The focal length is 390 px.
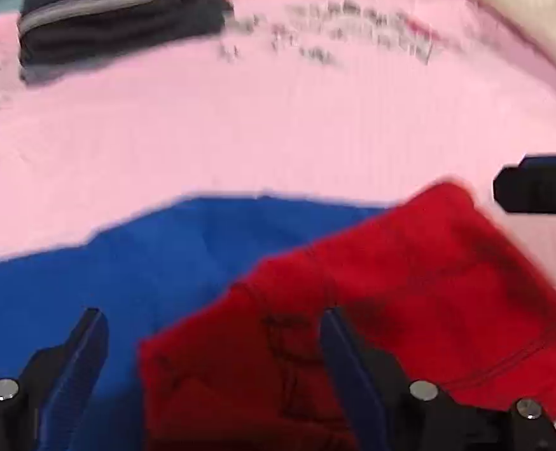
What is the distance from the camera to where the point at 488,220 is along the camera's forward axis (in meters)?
0.200

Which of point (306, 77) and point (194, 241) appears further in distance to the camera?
point (306, 77)

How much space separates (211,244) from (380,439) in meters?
0.159

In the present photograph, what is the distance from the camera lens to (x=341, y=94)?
1.230ft

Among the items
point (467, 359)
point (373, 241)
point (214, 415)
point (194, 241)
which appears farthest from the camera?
point (194, 241)

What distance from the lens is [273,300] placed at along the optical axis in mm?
162

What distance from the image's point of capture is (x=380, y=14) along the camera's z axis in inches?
21.86

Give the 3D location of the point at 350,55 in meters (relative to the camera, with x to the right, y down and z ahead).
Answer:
(0.095, -0.204, 0.441)

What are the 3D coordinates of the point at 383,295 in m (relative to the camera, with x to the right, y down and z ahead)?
(0.048, 0.031, 0.170)

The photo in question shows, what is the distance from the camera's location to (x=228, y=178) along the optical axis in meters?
0.282

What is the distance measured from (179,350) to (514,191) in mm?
145

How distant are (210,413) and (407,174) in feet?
0.780

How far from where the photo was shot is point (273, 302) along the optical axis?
0.162 meters

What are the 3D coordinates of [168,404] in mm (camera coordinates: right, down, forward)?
(-38, 66, 128)

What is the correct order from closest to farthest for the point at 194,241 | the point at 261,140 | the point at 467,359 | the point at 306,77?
the point at 467,359
the point at 194,241
the point at 261,140
the point at 306,77

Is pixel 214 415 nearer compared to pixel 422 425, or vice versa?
pixel 422 425

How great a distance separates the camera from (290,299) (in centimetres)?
16.4

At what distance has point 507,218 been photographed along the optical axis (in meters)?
0.268

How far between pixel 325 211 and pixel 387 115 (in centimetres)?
17.8

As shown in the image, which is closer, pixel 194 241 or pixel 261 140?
pixel 194 241

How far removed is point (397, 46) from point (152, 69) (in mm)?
327

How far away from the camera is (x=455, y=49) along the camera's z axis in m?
0.530

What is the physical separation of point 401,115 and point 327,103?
74 mm
